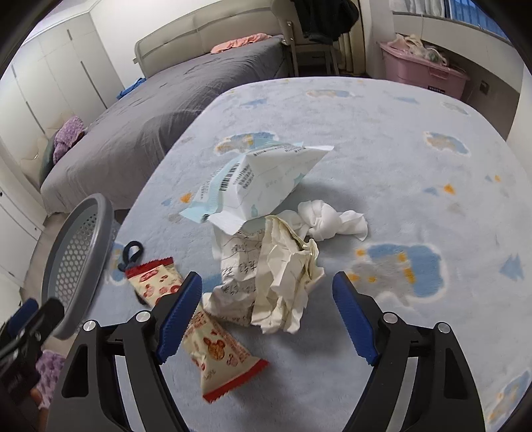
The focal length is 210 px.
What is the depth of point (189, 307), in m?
0.09
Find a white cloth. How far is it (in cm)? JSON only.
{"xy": [316, 219], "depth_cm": 14.1}
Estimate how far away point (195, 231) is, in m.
0.19
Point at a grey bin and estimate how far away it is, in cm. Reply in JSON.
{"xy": [93, 216], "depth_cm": 30.6}
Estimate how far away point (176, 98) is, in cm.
41.1
